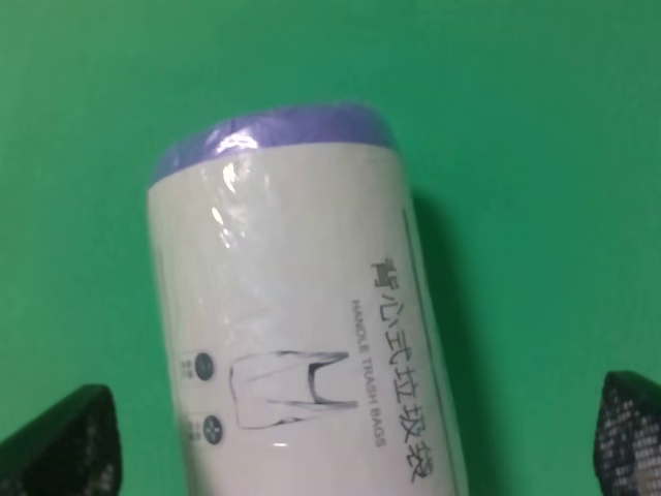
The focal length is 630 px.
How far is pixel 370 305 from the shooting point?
0.132 m

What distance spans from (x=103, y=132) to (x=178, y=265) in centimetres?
7.9

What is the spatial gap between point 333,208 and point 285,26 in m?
0.093

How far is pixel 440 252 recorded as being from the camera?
19.3 cm

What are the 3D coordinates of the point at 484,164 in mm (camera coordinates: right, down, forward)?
(47, -27, 197)

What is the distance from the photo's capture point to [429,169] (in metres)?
0.197

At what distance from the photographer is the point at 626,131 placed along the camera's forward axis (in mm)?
198

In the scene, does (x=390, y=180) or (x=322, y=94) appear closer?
(x=390, y=180)

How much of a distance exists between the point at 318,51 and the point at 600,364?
5.06 inches

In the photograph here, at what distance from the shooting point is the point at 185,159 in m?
0.139

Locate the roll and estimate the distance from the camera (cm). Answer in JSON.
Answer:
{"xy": [346, 445], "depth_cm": 12.5}

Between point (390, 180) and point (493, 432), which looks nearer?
point (390, 180)

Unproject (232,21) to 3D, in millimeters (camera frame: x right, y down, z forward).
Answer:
(-32, -73, 202)

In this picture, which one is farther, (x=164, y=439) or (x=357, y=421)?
(x=164, y=439)

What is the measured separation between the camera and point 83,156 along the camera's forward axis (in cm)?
19.4

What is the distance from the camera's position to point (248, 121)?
139mm

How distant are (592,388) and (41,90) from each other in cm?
18.9

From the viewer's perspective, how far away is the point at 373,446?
4.97 inches
